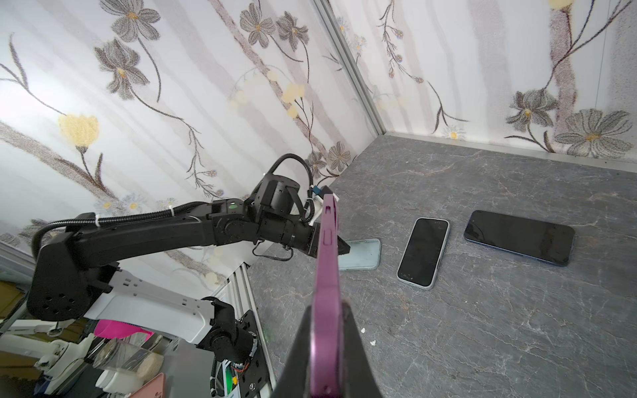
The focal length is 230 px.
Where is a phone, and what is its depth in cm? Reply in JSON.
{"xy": [536, 239], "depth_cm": 38.2}
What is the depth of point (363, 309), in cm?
47.5
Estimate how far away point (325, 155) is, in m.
0.88
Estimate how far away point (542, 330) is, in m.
0.31
